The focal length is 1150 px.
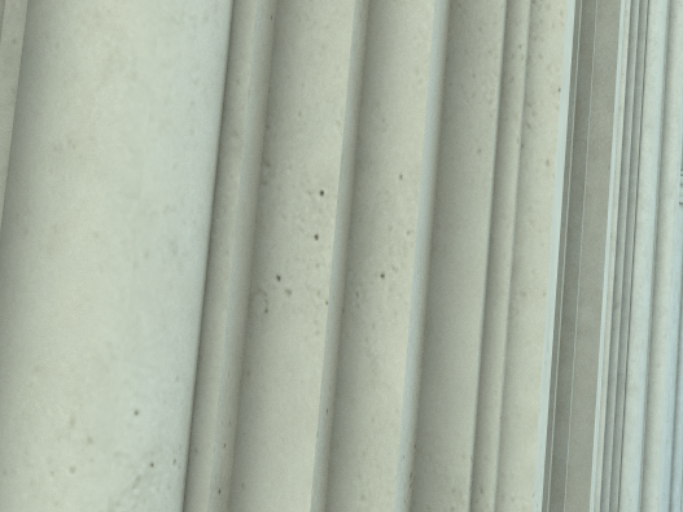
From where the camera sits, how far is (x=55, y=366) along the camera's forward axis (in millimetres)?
642

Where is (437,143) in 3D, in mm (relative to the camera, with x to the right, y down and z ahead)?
(65, -75, 779)

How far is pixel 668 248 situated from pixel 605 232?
11.4 ft

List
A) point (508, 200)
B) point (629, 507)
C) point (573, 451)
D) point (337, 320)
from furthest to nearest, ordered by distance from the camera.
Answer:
point (629, 507)
point (573, 451)
point (508, 200)
point (337, 320)

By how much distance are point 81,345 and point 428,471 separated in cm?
24

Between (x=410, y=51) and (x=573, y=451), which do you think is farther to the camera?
(x=573, y=451)

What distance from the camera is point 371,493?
71 centimetres

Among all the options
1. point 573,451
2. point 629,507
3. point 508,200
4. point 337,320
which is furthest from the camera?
point 629,507

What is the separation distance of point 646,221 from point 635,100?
1.59 ft

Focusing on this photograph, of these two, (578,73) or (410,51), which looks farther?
(578,73)

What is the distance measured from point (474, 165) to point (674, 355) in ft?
27.7

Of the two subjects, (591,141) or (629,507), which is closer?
(591,141)

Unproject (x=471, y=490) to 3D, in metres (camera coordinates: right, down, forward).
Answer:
(0.08, 0.15, 0.74)

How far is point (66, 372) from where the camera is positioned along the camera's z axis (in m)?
0.64

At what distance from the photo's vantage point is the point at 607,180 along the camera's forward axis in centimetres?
119

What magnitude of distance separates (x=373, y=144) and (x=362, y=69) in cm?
5

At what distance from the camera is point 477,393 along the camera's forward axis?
752 millimetres

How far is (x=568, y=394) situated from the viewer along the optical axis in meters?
1.14

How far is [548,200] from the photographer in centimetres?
79

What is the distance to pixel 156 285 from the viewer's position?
2.19 feet

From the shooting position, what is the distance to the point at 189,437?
0.68m

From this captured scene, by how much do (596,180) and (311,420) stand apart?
599 mm

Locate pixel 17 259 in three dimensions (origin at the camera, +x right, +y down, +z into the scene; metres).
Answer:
(-0.18, 0.00, 0.66)
